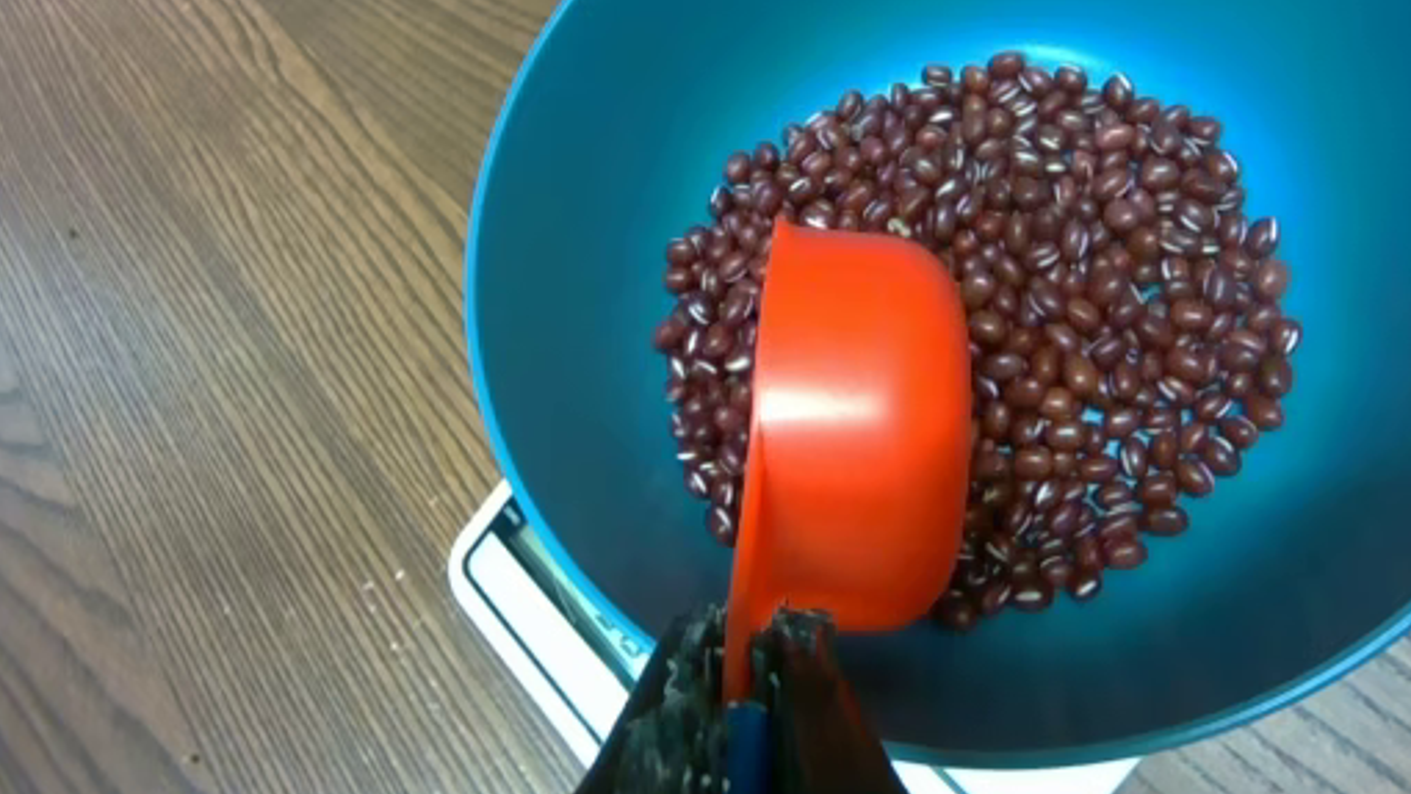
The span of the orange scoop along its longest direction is 5.6 cm.
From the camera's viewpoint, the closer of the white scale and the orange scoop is the orange scoop.
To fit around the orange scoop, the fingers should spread 3.0 cm.
